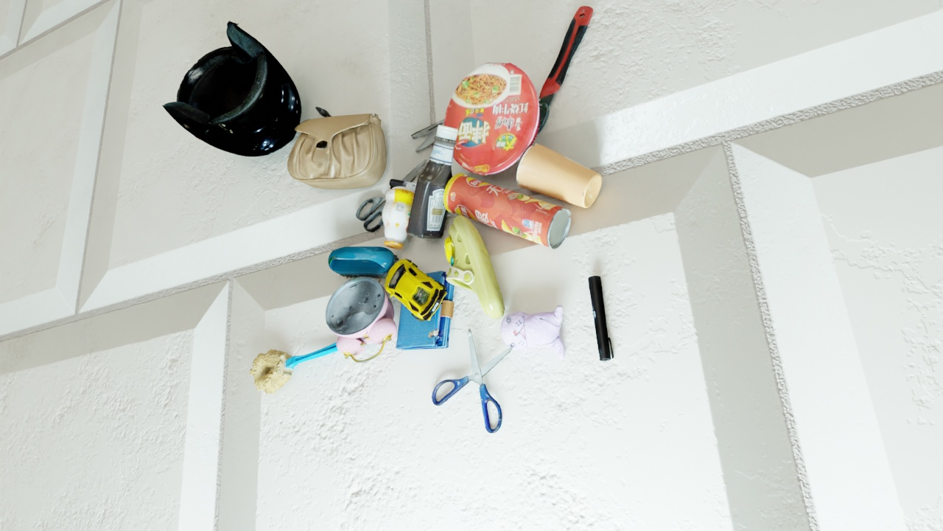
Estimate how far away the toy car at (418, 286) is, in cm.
114.5
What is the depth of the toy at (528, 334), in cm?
106.0
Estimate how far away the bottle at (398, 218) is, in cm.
122.9
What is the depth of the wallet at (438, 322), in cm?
116.1
